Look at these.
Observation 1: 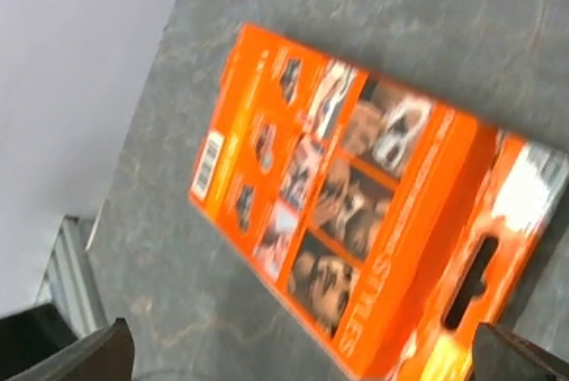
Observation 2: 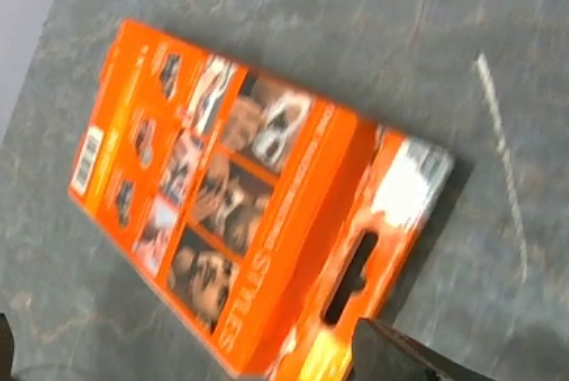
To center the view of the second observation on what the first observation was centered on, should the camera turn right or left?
left

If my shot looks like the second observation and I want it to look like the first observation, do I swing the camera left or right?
left

